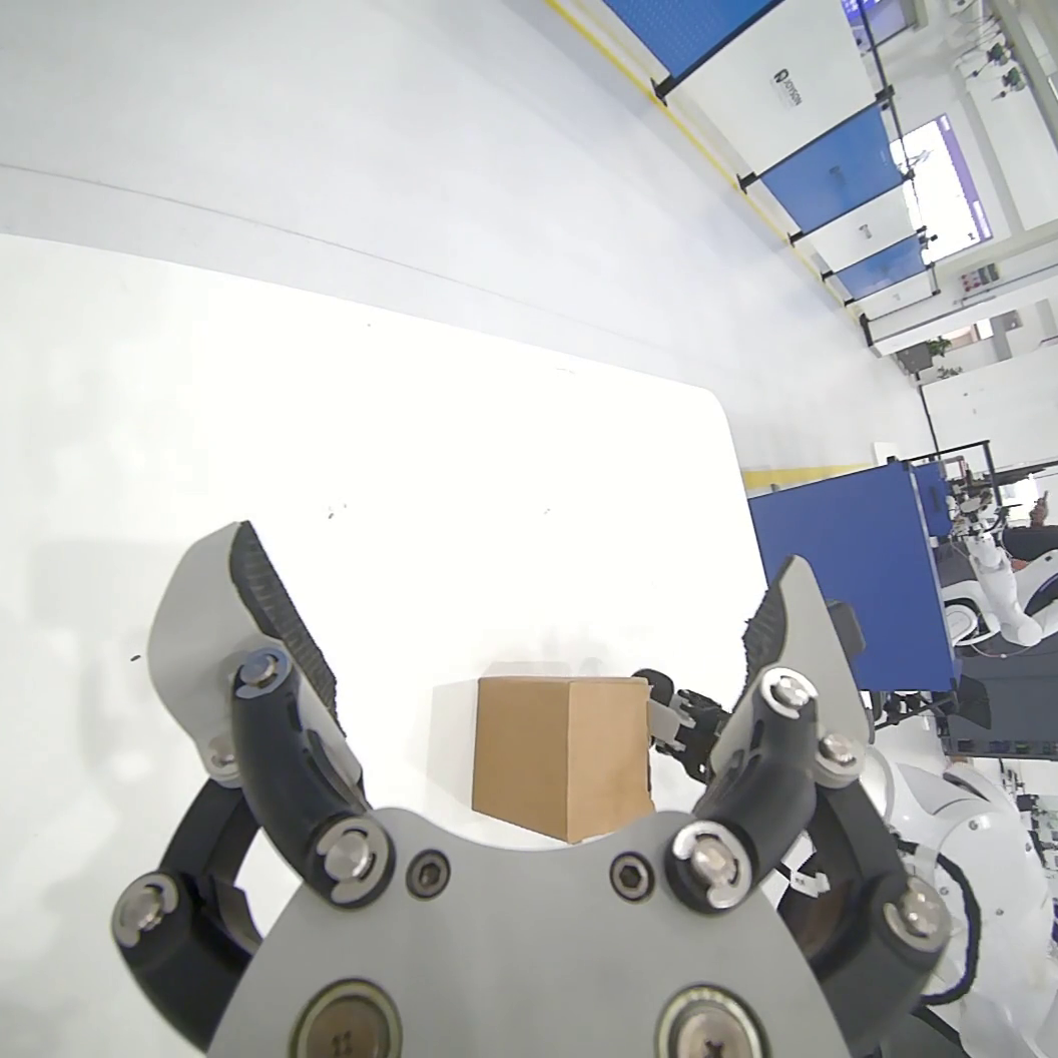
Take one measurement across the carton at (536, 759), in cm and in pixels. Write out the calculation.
True size ~ 10.9 cm
Edge pixels: (474, 759), (648, 759)
Apparent size = 648 - 474 = 174 px
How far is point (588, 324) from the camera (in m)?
1.771
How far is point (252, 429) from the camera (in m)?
0.245
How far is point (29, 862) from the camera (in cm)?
15.8
